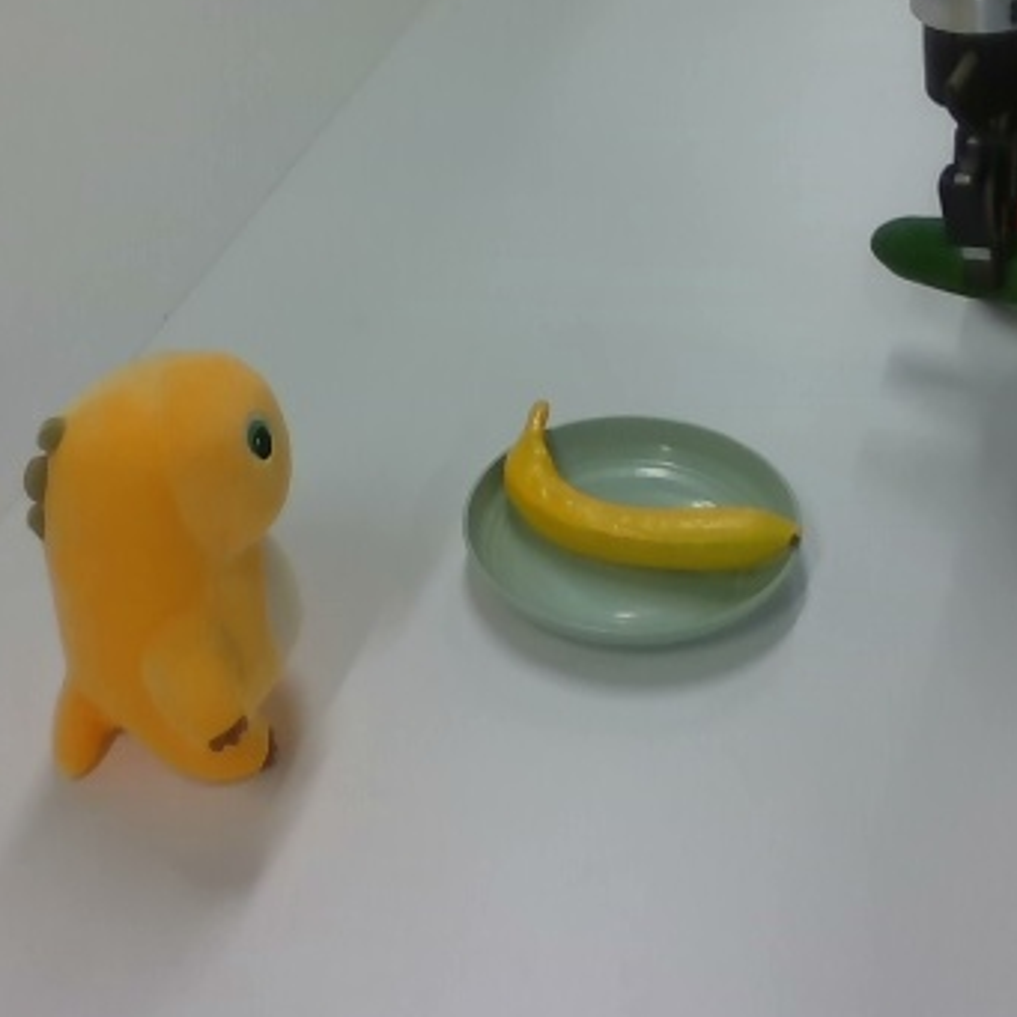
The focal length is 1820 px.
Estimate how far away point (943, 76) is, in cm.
106.1
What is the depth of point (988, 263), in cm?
111.8
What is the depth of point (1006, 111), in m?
1.055
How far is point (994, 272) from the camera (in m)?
1.128
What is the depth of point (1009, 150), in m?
1.083
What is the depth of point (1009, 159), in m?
1.085
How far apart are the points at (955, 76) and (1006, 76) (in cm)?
2.8
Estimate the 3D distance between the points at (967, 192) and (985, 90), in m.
0.059
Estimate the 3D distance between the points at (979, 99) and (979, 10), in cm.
6.0
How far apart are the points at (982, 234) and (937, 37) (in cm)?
12.0
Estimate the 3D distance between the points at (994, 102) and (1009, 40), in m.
0.037
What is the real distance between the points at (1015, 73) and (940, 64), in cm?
4.3
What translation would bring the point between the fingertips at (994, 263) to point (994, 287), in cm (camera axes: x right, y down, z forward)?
-0.7, 1.6, -2.3
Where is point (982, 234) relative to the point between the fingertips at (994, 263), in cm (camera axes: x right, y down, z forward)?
-3.1, -1.3, -7.5
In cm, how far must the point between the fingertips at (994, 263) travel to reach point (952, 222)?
8.9
